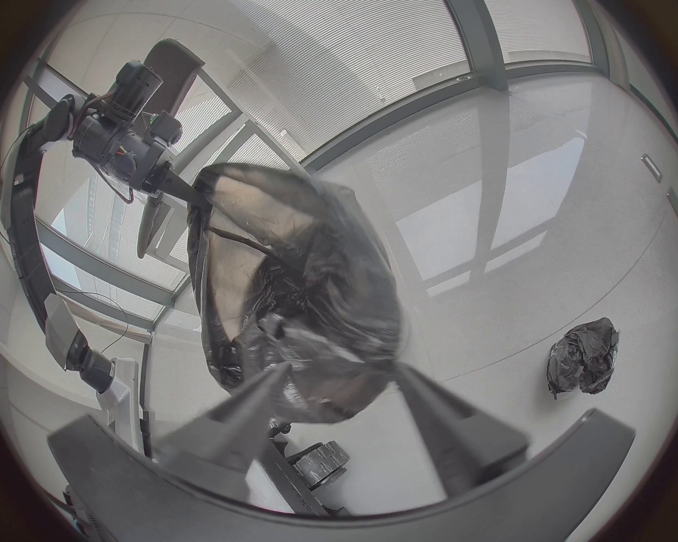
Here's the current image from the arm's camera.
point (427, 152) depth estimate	19.3 in.
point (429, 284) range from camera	14.1 in.
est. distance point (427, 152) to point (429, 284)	17.4 in.
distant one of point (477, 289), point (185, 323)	Point (185, 323).
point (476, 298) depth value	11.5 in.
